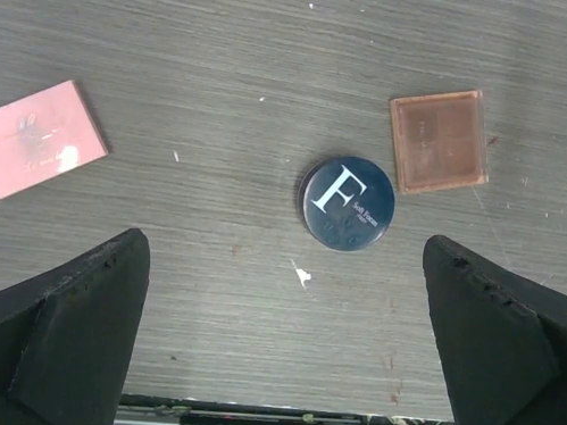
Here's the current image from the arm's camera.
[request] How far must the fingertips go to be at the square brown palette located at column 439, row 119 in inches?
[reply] ~9.3 inches
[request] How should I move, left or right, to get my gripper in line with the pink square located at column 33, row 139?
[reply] left
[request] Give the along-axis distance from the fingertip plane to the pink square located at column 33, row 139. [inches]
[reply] ~5.3 inches
